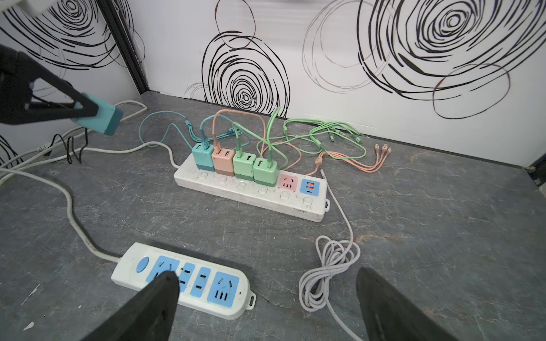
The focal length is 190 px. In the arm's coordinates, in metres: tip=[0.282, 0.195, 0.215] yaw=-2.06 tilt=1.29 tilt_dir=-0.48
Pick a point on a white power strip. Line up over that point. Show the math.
White power strip: pixel (215, 287)
Going straight down, the gripper lands: below the image
Error right in the image ≈ -0.077 m
Error up in the image ≈ 0.051 m
Image right, in the arm's axes = (cos(yaw), sin(yaw)) = (cos(-2.06), sin(-2.06)) = (-0.470, -0.883)
Image up, in the arm's axes = (-sin(yaw), cos(yaw)) = (0.883, -0.470)
Move = error right · image right + error up · image up = -0.077 · (-0.470, -0.883) + 0.051 · (0.883, -0.470) = (0.081, 0.044) m
New position = tip + move = (0.282, 0.195) + (0.081, 0.044) = (0.363, 0.239) m
Distance to move = √(0.081² + 0.044²) = 0.092 m
Lined up already (within 0.02 m)? 0.092 ≥ 0.02, so no
